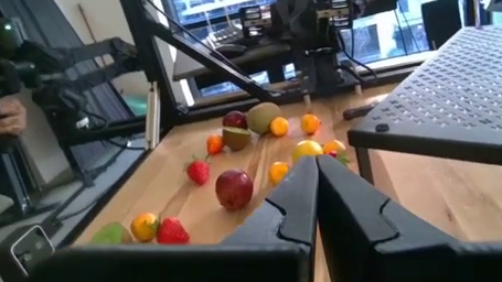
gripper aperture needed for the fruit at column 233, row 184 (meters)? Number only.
0.045
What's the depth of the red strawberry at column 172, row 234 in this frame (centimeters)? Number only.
39.2
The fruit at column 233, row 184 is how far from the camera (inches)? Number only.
16.8
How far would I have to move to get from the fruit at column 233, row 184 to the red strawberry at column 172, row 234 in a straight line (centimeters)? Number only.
8.5
